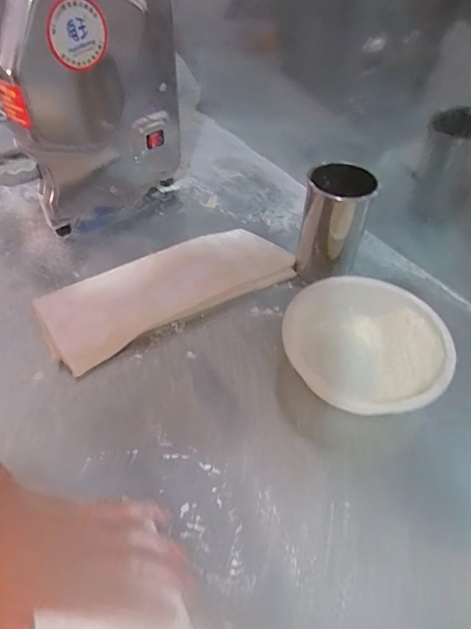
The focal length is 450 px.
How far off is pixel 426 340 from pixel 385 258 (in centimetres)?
20.5

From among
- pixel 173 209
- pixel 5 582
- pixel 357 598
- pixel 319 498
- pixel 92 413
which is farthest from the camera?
pixel 173 209

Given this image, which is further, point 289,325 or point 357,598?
point 289,325

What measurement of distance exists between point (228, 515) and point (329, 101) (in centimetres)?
93.2

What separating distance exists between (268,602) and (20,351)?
1.295ft

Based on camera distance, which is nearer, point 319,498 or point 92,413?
point 319,498

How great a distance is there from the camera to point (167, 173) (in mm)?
818

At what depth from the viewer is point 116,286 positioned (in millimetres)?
636

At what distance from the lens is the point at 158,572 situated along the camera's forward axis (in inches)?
15.12

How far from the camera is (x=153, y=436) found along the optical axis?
0.495m

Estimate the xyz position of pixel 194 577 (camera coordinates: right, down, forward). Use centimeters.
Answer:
(-3.7, 23.5, 40.1)

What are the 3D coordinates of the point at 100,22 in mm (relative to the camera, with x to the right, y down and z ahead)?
(-161, -347, 533)

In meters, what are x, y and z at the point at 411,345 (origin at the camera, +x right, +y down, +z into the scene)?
(0.221, 0.038, 0.562)

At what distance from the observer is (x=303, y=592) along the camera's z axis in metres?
0.402

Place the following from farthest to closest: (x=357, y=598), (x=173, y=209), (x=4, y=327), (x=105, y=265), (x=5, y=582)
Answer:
(x=173, y=209) → (x=105, y=265) → (x=4, y=327) → (x=357, y=598) → (x=5, y=582)

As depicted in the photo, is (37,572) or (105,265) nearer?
(37,572)

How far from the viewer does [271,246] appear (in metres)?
0.718

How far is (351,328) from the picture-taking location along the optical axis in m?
0.617

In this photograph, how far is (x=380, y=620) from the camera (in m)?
0.388

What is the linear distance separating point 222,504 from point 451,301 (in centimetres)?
47.0

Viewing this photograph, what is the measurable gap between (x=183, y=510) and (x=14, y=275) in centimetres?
44.2

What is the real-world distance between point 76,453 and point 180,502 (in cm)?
12.6

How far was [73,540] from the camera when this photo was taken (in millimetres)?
382
